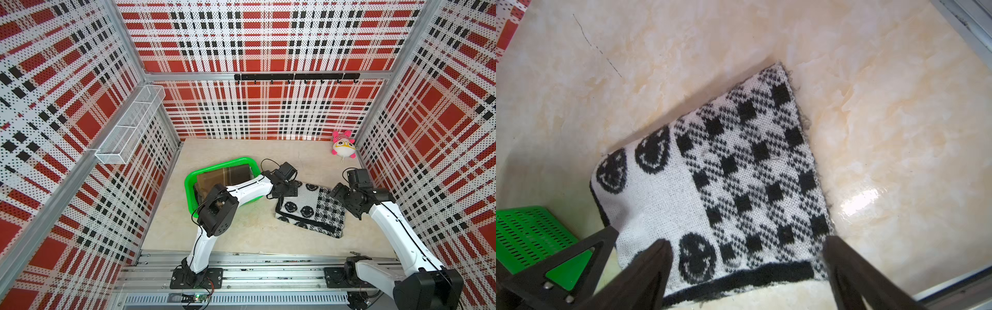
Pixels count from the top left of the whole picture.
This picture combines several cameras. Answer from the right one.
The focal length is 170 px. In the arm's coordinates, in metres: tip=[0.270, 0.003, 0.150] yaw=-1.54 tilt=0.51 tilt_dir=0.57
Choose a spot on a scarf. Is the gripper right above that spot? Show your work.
Scarf: pixel (711, 175)
Where the gripper would land: (770, 199)
Error right in the image ~ -0.069 m
Error up in the image ~ 0.023 m
Image right, in the arm's axes = (cos(yaw), sin(yaw)) = (cos(-1.54), sin(-1.54)) = (0.031, -1.000)
Image up, in the arm's axes = (-sin(yaw), cos(yaw)) = (1.000, 0.031)
Move = error right * image right + error up * image up = -0.069 * (0.031, -1.000) + 0.023 * (1.000, 0.031) = (0.021, 0.070) m
New position = tip + move = (0.270, 0.003) + (0.021, 0.070) = (0.291, 0.073) m
Distance to move = sqrt(0.021**2 + 0.070**2) = 0.073 m
Lined up (within 0.02 m)? 0.073 >= 0.02, so no
